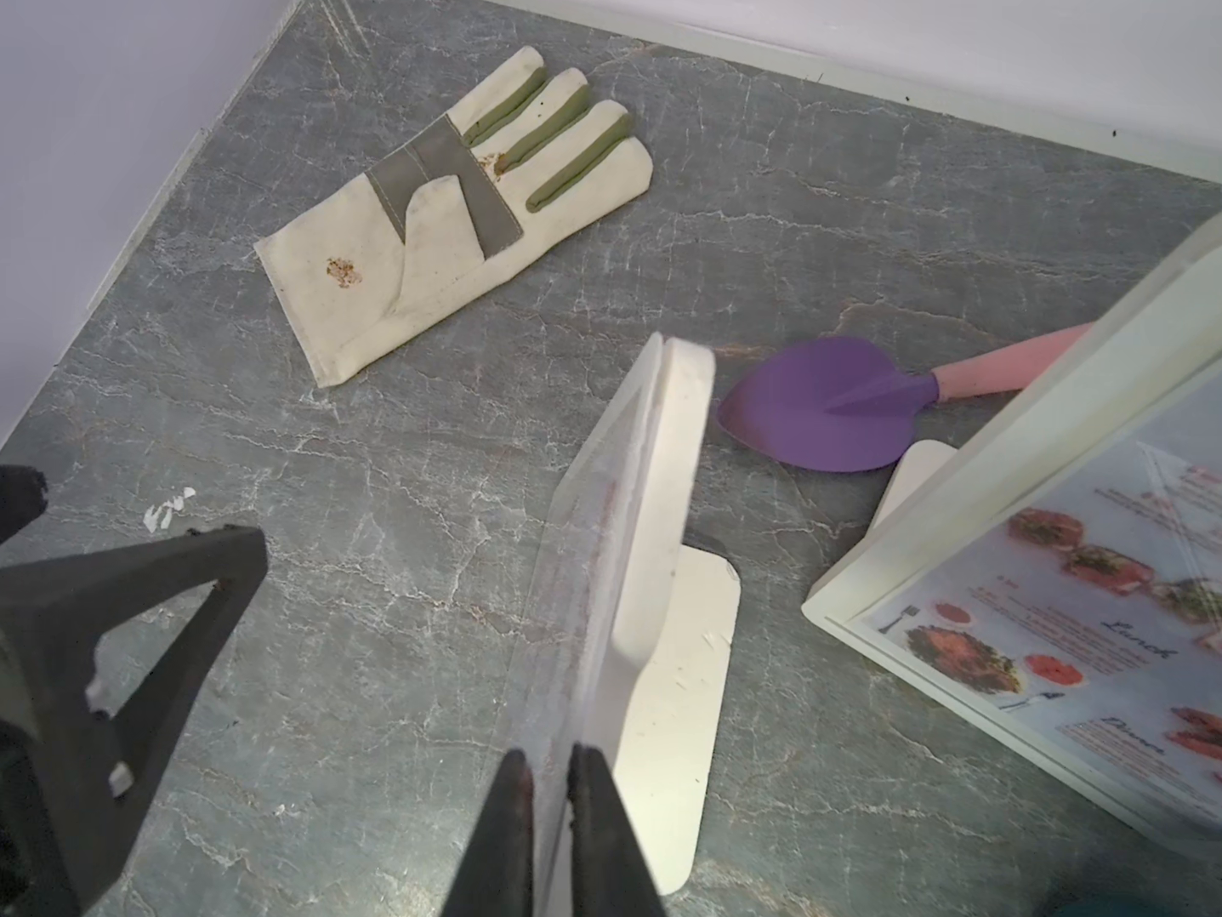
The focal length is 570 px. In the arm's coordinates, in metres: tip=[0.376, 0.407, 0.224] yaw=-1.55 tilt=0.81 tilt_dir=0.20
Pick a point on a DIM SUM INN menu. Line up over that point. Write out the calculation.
DIM SUM INN menu: at (1139, 622)
Spot straight below the gripper: (625, 710)
Gap right in the picture ≈ 0.159 m
Gap up in the picture ≈ 0.031 m
Picture right, in the arm's axes = (cos(yaw), sin(yaw)) = (cos(-1.55), sin(-1.55)) = (0.021, -1.000)
Picture up, in the arm's axes = (-sin(yaw), cos(yaw)) = (1.000, 0.021)
Move = gap right * picture right + gap up * picture up = 0.159 * (0.021, -1.000) + 0.031 * (1.000, 0.021) = (0.034, -0.158) m
Target = tip + move = (0.376, 0.407) + (0.034, -0.158) = (0.410, 0.249) m
Distance to move = sqrt(0.034^2 + (-0.158)^2) = 0.162 m
Lined up before the move (within 0.02 m)? 0.162 >= 0.02, so no
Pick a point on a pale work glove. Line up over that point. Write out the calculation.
Pale work glove: at (527, 162)
Spot straight below the gripper: (625, 710)
Gap right in the picture ≈ -0.051 m
Gap up in the picture ≈ 0.315 m
Picture right, in the arm's axes = (cos(yaw), sin(yaw)) = (cos(-1.55), sin(-1.55)) = (0.021, -1.000)
Picture up, in the arm's axes = (-sin(yaw), cos(yaw)) = (1.000, 0.021)
Move = gap right * picture right + gap up * picture up = -0.051 * (0.021, -1.000) + 0.315 * (1.000, 0.021) = (0.314, 0.058) m
Target = tip + move = (0.376, 0.407) + (0.314, 0.058) = (0.690, 0.465) m
Distance to move = sqrt(0.314^2 + 0.058^2) = 0.319 m
Lined up before the move (within 0.02 m)? 0.319 >= 0.02, so no
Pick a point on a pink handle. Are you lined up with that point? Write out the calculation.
Pink handle: at (1003, 371)
Spot straight below the gripper: (625, 710)
Gap right in the picture ≈ 0.193 m
Gap up in the picture ≈ 0.150 m
Picture right, in the arm's axes = (cos(yaw), sin(yaw)) = (cos(-1.55), sin(-1.55)) = (0.021, -1.000)
Picture up, in the arm's axes = (-sin(yaw), cos(yaw)) = (1.000, 0.021)
Move = gap right * picture right + gap up * picture up = 0.193 * (0.021, -1.000) + 0.150 * (1.000, 0.021) = (0.154, -0.190) m
Target = tip + move = (0.376, 0.407) + (0.154, -0.190) = (0.530, 0.217) m
Distance to move = sqrt(0.154^2 + (-0.190)^2) = 0.245 m
Lined up (within 0.02 m)? 0.245 >= 0.02, so no
